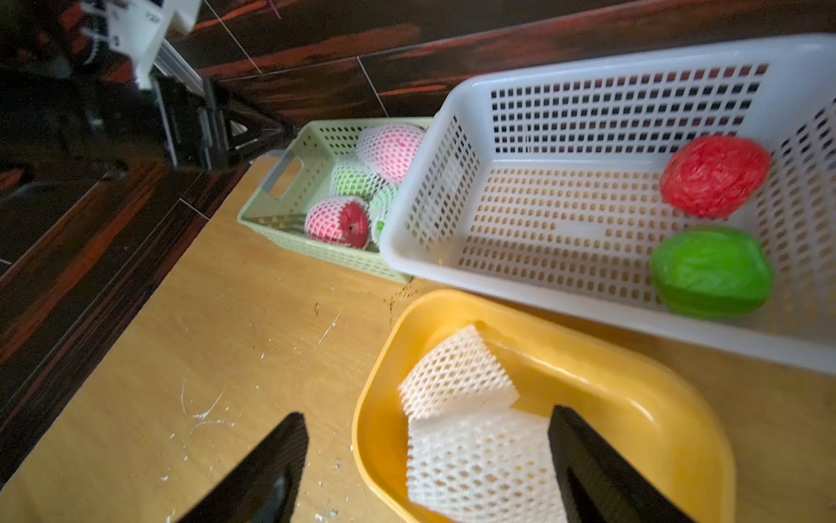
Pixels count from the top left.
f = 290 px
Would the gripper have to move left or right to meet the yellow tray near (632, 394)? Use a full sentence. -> Compared with the jaws, the yellow tray near (632, 394) is off to the right.
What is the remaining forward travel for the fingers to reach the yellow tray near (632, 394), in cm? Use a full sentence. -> To be level with the yellow tray near (632, 394), the gripper must still advance 10.9 centimeters.
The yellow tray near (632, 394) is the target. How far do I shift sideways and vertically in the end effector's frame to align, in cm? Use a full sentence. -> The in-plane displacement from the gripper axis to the yellow tray near (632, 394) amounts to 17.2 centimeters to the right and 11.4 centimeters down.
